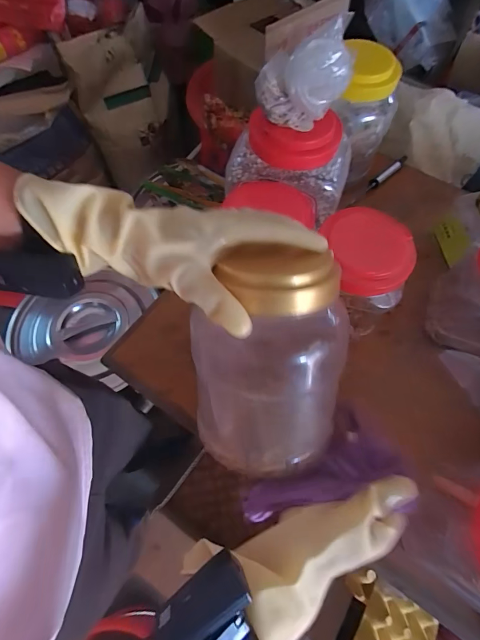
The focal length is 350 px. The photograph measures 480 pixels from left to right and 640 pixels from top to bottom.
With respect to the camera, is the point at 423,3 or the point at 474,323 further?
the point at 423,3

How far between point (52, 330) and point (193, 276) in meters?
0.848

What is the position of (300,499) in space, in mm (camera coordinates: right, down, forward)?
(59, 175, 337)

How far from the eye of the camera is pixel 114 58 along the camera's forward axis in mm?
1182

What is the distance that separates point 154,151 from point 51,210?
125.1 centimetres

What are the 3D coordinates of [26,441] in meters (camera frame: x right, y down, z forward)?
(-0.172, 0.098, 0.278)

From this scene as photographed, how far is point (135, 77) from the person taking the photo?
123.9 centimetres

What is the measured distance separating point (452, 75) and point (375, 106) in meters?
0.810

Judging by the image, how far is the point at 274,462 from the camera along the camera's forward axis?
0.320 meters

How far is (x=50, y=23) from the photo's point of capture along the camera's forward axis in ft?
3.620

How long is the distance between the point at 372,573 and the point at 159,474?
22.61 inches

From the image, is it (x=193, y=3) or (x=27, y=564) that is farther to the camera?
(x=193, y=3)

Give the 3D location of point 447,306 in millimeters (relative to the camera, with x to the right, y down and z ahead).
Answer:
(331, -21, 551)

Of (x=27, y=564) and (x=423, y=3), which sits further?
(x=423, y=3)

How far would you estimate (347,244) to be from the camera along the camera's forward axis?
39.9 cm

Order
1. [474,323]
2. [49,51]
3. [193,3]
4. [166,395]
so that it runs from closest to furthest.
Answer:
[166,395] → [474,323] → [49,51] → [193,3]

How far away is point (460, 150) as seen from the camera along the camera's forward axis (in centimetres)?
86.6

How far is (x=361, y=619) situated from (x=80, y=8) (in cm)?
198.2

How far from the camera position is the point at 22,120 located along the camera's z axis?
1.167 metres

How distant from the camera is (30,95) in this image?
115.7 centimetres

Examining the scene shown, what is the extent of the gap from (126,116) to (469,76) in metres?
1.124

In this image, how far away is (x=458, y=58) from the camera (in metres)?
1.038

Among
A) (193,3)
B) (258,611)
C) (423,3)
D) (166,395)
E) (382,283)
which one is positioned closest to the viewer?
(258,611)
